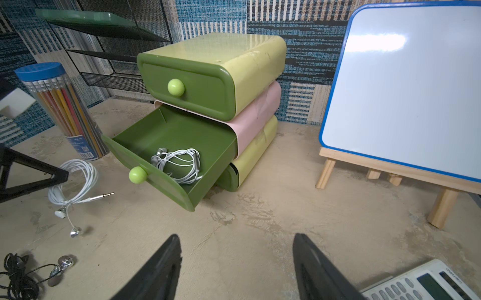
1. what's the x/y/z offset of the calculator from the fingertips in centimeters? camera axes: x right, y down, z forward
(25.4, 11.3, 12.6)
